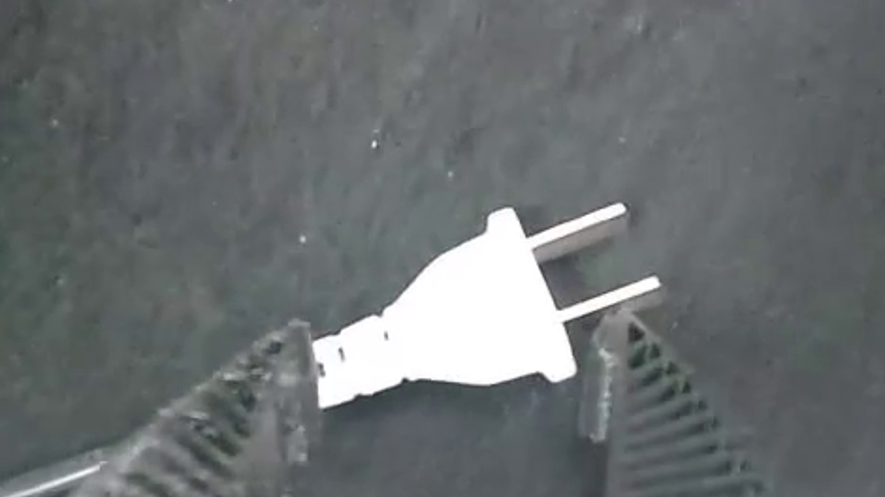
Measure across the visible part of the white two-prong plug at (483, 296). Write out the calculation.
True size ~ 2.3 cm
Edge pixels: (477, 235), (494, 385)
Apparent size = sqrt((494 - 477)**2 + (385 - 235)**2) = 151 px
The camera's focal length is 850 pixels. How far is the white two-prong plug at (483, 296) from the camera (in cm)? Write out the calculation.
Distance = focal length * true size / apparent size = 850 * 2.3 / 151 = 12.9 cm
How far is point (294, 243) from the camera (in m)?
0.13
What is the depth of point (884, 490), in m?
0.14
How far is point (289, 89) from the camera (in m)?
0.13
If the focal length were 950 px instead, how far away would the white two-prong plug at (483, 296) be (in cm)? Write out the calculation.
Distance = focal length * true size / apparent size = 950 * 2.3 / 151 = 14.5 cm
